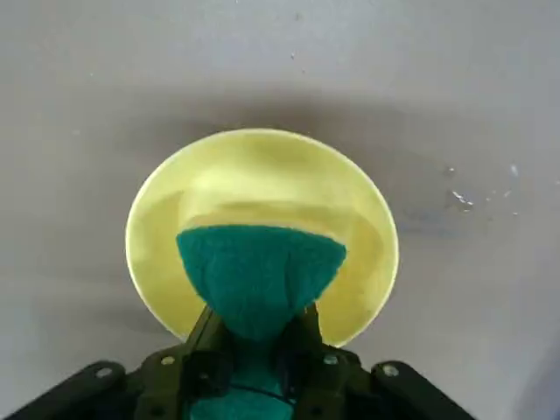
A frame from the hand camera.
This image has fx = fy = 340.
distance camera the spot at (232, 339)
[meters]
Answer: about 0.119 metres
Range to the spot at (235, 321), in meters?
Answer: about 0.120 metres
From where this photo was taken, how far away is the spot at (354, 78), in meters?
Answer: about 0.158 metres
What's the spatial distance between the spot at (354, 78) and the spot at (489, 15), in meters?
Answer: about 0.062 metres
